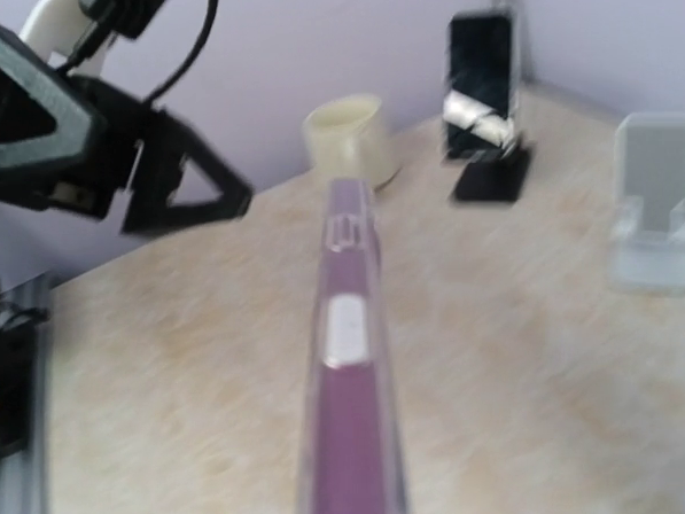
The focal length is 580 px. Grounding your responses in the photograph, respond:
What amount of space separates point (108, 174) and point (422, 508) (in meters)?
0.27

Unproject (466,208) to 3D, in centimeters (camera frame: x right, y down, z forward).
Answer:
(12.8, -5.0, 59.7)

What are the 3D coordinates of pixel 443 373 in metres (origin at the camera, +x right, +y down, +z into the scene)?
(0.075, 0.087, 0.428)

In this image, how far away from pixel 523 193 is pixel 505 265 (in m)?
0.12

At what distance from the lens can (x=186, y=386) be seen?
486mm

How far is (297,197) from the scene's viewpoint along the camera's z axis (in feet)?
2.33

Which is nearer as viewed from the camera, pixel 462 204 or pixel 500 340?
pixel 500 340

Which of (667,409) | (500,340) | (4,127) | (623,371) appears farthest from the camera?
(500,340)

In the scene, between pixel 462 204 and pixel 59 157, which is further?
pixel 462 204

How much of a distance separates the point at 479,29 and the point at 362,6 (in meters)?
0.23

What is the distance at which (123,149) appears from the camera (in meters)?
0.29

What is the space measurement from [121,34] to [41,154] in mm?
107

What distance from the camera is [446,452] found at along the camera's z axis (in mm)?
372

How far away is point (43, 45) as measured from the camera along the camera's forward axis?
25.1cm

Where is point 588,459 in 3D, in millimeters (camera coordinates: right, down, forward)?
(153, 126, 338)

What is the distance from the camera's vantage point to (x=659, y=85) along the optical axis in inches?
24.51

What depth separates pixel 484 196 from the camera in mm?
594

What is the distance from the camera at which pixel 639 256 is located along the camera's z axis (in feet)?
1.54

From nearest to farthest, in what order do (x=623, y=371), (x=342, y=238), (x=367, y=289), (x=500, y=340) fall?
(x=367, y=289), (x=342, y=238), (x=623, y=371), (x=500, y=340)

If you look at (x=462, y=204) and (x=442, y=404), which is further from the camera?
(x=462, y=204)

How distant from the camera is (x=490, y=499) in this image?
0.34m

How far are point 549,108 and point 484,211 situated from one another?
253 millimetres

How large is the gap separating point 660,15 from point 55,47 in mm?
609
